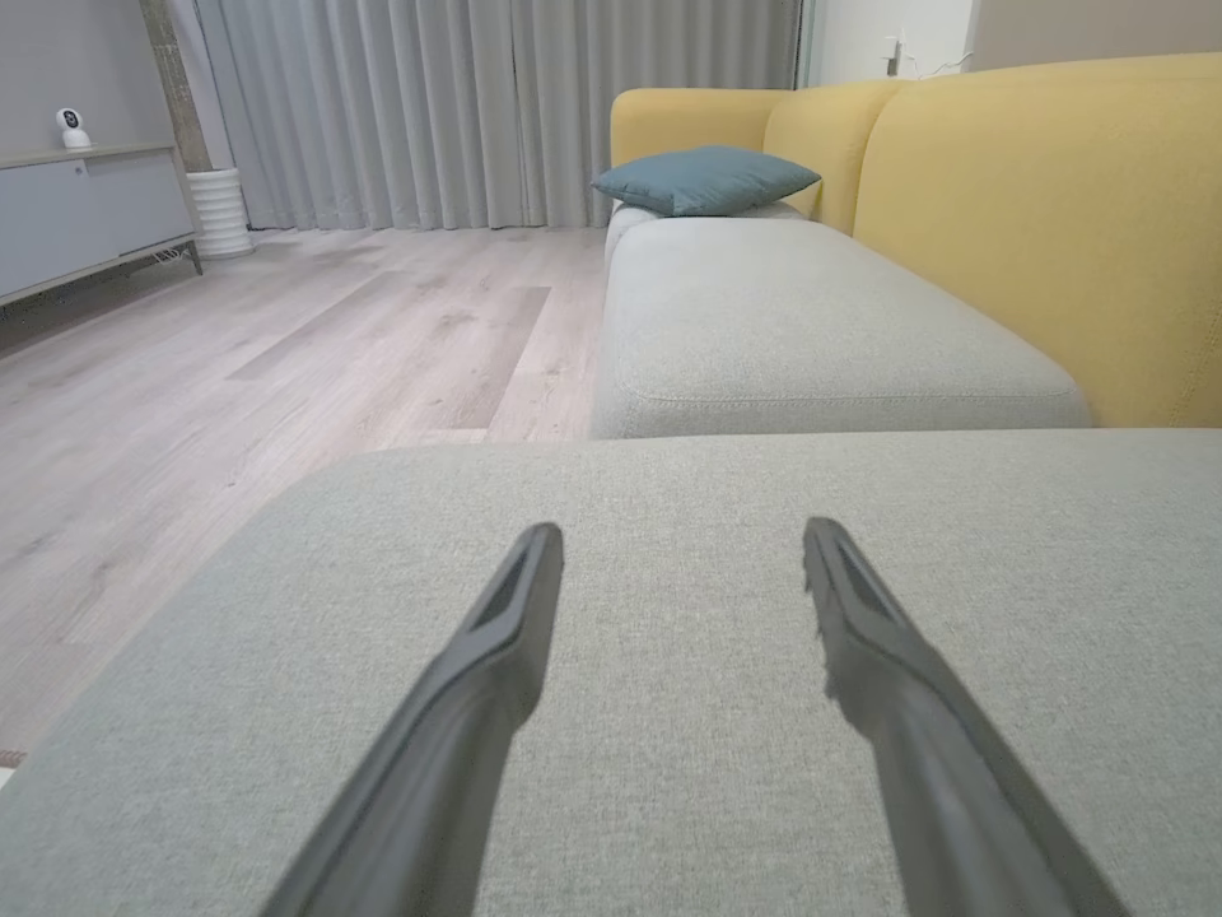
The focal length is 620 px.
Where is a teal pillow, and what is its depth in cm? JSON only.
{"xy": [710, 180], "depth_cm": 162.8}
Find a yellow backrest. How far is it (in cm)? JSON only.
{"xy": [1208, 214], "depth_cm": 58.9}
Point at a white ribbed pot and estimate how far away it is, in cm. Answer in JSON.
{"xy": [218, 199], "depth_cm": 271.1}
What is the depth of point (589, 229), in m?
3.503
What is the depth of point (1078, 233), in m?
0.765
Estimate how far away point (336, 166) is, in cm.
337.2
